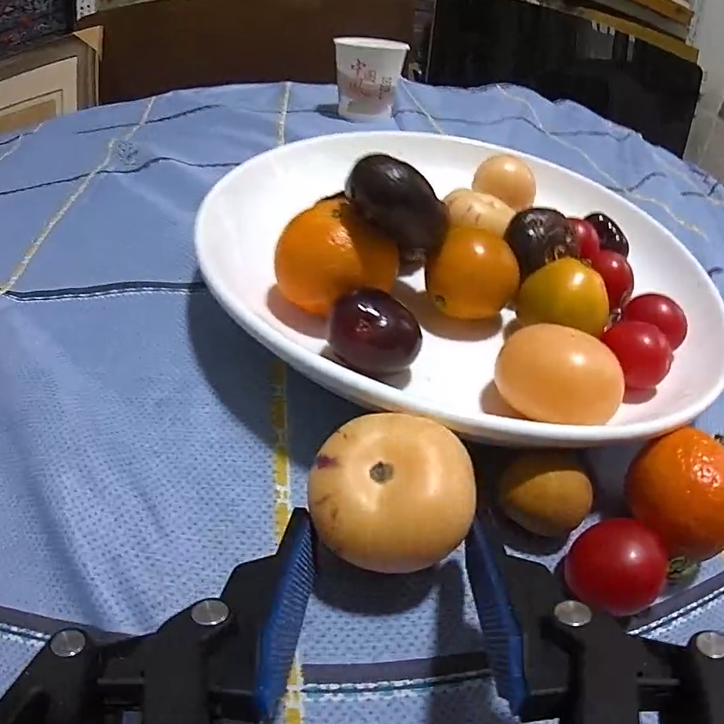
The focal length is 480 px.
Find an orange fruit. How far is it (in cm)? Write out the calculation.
Pixel: (328, 253)
Opposite edges: (295, 305), (368, 225)
Apparent size = √((368 - 295)² + (305 - 225)²) = 108 px
True size ≈ 3.9 cm
Distance = focal length · true size / apparent size = 480 · 3.9 / 108 = 17.3 cm
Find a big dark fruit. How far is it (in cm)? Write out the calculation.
Pixel: (372, 331)
Opposite edges: (331, 311), (417, 354)
Apparent size = √((417 - 331)² + (354 - 311)²) = 96 px
True size ≈ 3.0 cm
Distance = focal length · true size / apparent size = 480 · 3.0 / 96 = 15.0 cm
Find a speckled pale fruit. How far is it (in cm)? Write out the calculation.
Pixel: (394, 480)
Opposite edges: (307, 493), (475, 493)
Apparent size = 475 - 307 = 168 px
True size ≈ 4.0 cm
Distance = focal length · true size / apparent size = 480 · 4.0 / 168 = 11.4 cm
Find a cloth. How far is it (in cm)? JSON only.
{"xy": [89, 444], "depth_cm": 14.0}
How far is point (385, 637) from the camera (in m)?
0.12
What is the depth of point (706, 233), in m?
0.35
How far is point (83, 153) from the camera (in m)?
0.33
